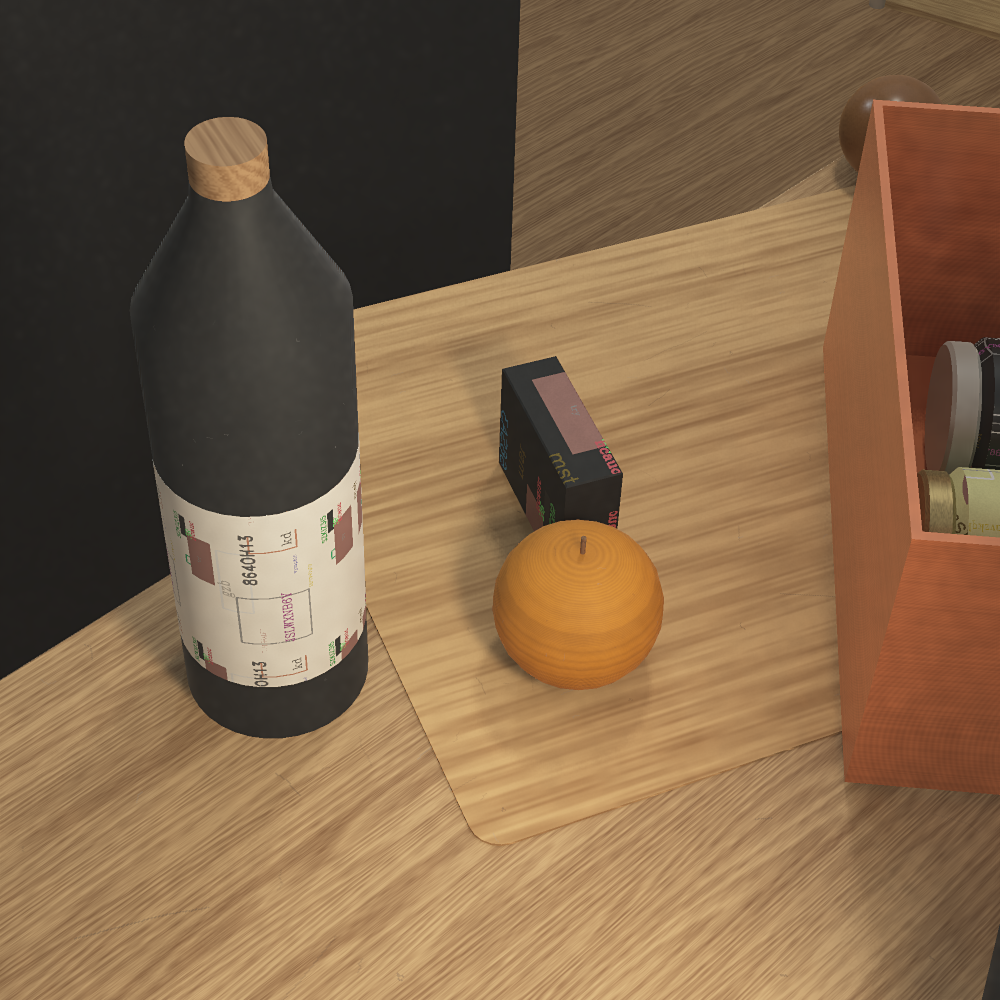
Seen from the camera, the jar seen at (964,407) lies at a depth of 37.4 in.
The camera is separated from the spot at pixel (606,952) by 32.2 in.
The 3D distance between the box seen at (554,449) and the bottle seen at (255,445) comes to 8.5 in.
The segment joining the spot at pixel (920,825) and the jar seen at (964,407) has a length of 8.5 in.
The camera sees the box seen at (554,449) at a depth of 36.4 in.
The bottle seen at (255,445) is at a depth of 29.4 in.
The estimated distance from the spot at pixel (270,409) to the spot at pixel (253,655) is 6.0 in.
